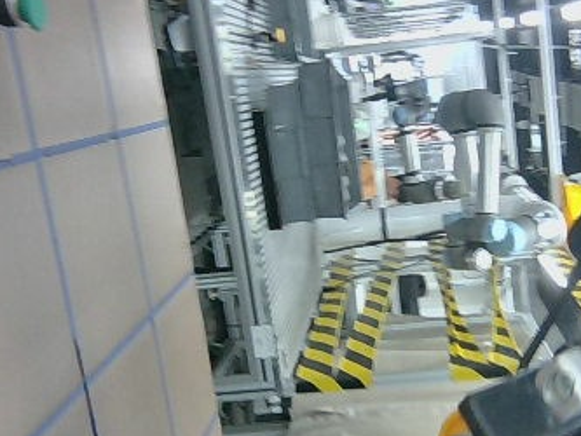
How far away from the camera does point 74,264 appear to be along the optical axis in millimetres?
809

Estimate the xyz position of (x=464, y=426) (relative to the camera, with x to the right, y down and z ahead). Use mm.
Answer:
(70, 84, 316)

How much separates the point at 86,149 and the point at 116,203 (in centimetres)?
8.6

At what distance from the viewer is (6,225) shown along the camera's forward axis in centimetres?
70.0

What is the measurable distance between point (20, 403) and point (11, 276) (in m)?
0.107

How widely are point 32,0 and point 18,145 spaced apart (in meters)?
0.124

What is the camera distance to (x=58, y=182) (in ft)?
2.596

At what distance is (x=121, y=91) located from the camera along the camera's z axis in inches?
37.61

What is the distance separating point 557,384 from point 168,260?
2.667 feet

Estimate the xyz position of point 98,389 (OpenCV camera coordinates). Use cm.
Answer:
(-19.5, 17.6, 83.7)

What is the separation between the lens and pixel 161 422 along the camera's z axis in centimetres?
99.4

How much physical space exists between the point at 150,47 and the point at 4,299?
0.473 meters

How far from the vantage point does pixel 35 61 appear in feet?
2.525

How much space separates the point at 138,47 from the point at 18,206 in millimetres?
363

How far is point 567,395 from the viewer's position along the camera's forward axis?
287 mm

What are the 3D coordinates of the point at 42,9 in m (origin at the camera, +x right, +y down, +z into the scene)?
(-0.214, -0.180, 0.726)

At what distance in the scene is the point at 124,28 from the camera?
0.983 metres

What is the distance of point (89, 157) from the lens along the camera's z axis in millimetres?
865
